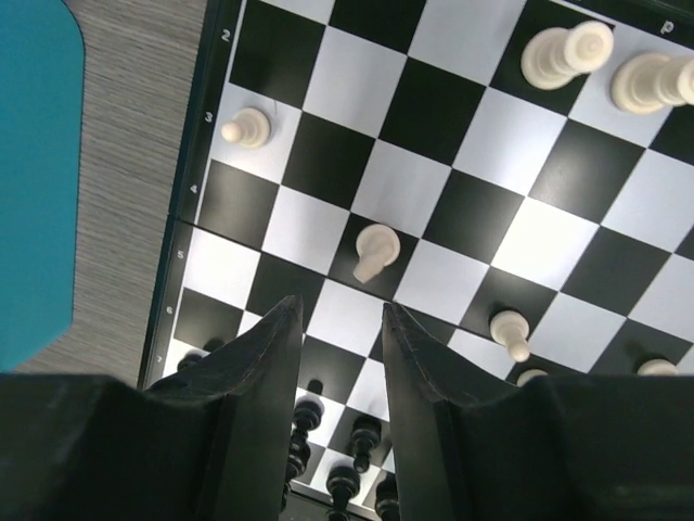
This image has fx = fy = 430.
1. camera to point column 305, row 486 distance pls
24.1 cm
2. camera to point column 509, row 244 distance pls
17.4 cm
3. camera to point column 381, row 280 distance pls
18.8 cm
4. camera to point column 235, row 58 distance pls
16.3 cm
